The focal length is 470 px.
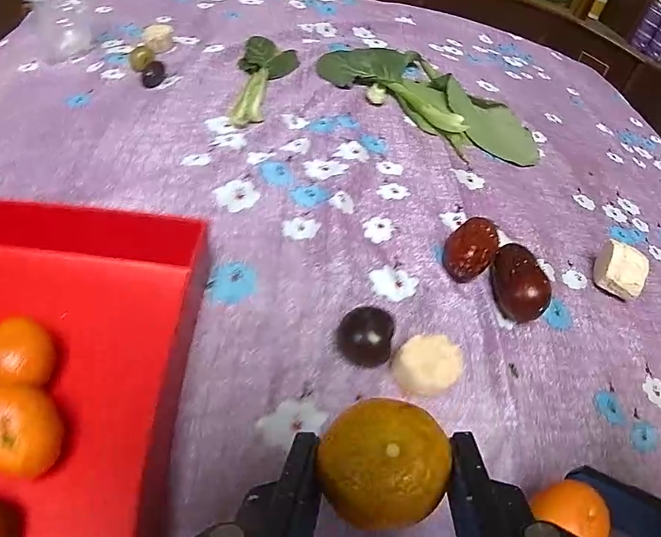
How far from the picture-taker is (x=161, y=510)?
148 mm

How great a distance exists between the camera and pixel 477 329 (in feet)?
0.776

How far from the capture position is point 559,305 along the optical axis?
26.1cm

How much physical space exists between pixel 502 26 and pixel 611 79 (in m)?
0.415

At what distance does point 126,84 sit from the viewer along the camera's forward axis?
0.347 meters

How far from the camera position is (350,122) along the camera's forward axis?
34.6 cm

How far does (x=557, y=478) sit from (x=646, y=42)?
1602 mm

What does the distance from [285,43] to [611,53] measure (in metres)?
1.310

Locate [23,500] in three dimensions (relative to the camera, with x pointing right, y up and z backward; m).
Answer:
(-0.125, -0.085, -0.139)

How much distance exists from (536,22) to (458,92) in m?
1.164

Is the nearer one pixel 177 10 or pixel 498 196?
pixel 498 196

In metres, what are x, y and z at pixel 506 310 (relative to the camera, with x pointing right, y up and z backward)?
(0.095, -0.022, -0.241)

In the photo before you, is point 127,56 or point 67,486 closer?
point 67,486

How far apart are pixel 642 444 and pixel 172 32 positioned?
0.543 m

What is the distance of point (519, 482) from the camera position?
18.1 cm

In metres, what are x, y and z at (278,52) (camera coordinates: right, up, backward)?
(-0.054, 0.209, -0.416)

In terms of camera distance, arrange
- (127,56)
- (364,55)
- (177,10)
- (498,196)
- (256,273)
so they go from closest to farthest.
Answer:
1. (256,273)
2. (498,196)
3. (127,56)
4. (364,55)
5. (177,10)

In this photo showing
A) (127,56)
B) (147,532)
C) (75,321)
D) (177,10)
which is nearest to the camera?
(147,532)

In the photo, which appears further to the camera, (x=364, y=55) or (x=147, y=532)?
(x=364, y=55)

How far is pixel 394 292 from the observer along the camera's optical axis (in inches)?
9.57

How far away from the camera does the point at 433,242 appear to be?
0.271 meters

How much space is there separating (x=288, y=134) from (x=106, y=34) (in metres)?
0.279

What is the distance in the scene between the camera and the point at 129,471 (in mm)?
158
